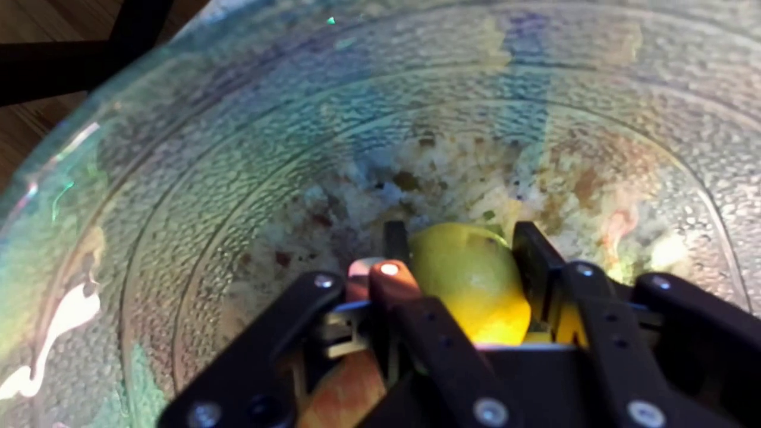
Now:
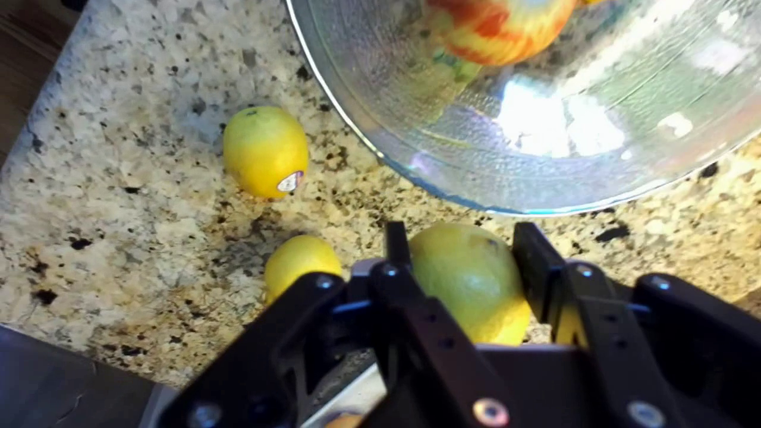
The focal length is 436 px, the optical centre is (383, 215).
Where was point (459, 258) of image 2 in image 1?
moved
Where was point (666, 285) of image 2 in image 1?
on the gripper
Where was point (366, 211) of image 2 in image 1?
out of view
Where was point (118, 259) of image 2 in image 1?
out of view
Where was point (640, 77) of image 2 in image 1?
out of view
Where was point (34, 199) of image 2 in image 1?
out of view
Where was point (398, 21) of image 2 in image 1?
hidden
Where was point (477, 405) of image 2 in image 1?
on the gripper
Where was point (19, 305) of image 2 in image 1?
out of view
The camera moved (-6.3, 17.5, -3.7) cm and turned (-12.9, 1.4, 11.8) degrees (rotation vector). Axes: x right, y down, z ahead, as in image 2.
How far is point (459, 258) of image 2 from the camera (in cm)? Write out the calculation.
Same point in image 1: it moved, so can't triangulate
Estimated depth ≈ 15.4 cm
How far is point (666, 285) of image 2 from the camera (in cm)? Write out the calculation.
Same point in image 1: it moves with the camera, so can't triangulate
Estimated depth ≈ 11.6 cm
